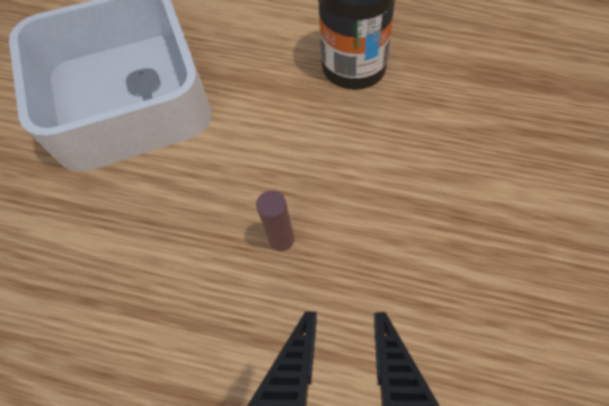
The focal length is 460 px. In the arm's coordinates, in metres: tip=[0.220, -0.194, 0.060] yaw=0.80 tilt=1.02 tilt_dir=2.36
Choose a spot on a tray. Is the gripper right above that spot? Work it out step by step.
Tray: at (91, 79)
Spot straight below the gripper: (343, 372)
Error right in the picture ~ -0.217 m
Error up in the picture ~ 0.233 m
Picture right, in the arm's axes = (cos(yaw), sin(yaw)) = (cos(0.80), sin(0.80)) = (0.697, 0.717)
Picture up, in the arm's axes = (-sin(yaw), cos(yaw)) = (-0.717, 0.697)
Move = error right * picture right + error up * picture up = -0.217 * (0.697, 0.717) + 0.233 * (-0.717, 0.697) = (-0.318, 0.007) m
Goal = tip + move = (0.220, -0.194) + (-0.318, 0.007) = (-0.098, -0.187) m
Distance to move = sqrt((-0.318)**2 + 0.007**2) = 0.318 m
Lined up (within 0.02 m)? 0.318 >= 0.02, so no
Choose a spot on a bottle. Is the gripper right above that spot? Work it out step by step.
Bottle: at (355, 41)
Spot straight below the gripper: (343, 372)
Error right in the picture ~ 0.005 m
Error up in the picture ~ 0.230 m
Picture right, in the arm's axes = (cos(yaw), sin(yaw)) = (cos(0.80), sin(0.80)) = (0.697, 0.717)
Picture up, in the arm's axes = (-sin(yaw), cos(yaw)) = (-0.717, 0.697)
Move = error right * picture right + error up * picture up = 0.005 * (0.697, 0.717) + 0.230 * (-0.717, 0.697) = (-0.161, 0.164) m
Goal = tip + move = (0.220, -0.194) + (-0.161, 0.164) = (0.059, -0.030) m
Distance to move = sqrt((-0.161)**2 + 0.164**2) = 0.230 m
Lined up (within 0.02 m)? 0.230 >= 0.02, so no
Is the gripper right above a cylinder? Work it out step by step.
Cylinder: at (275, 220)
Spot straight below the gripper: (343, 372)
Error right in the picture ~ -0.043 m
Error up in the picture ~ 0.081 m
Picture right, in the arm's axes = (cos(yaw), sin(yaw)) = (cos(0.80), sin(0.80)) = (0.697, 0.717)
Picture up, in the arm's axes = (-sin(yaw), cos(yaw)) = (-0.717, 0.697)
Move = error right * picture right + error up * picture up = -0.043 * (0.697, 0.717) + 0.081 * (-0.717, 0.697) = (-0.088, 0.026) m
Goal = tip + move = (0.220, -0.194) + (-0.088, 0.026) = (0.132, -0.168) m
Distance to move = sqrt((-0.088)**2 + 0.026**2) = 0.092 m
Lined up (within 0.02 m)? 0.092 >= 0.02, so no
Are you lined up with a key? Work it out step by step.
Key: at (143, 82)
Spot straight below the gripper: (343, 372)
Error right in the picture ~ -0.171 m
Error up in the picture ~ 0.227 m
Picture right, in the arm's axes = (cos(yaw), sin(yaw)) = (cos(0.80), sin(0.80)) = (0.697, 0.717)
Picture up, in the arm's axes = (-sin(yaw), cos(yaw)) = (-0.717, 0.697)
Move = error right * picture right + error up * picture up = -0.171 * (0.697, 0.717) + 0.227 * (-0.717, 0.697) = (-0.282, 0.036) m
Goal = tip + move = (0.220, -0.194) + (-0.282, 0.036) = (-0.062, -0.158) m
Distance to move = sqrt((-0.282)**2 + 0.036**2) = 0.284 m
Lined up (within 0.02 m)? 0.284 >= 0.02, so no
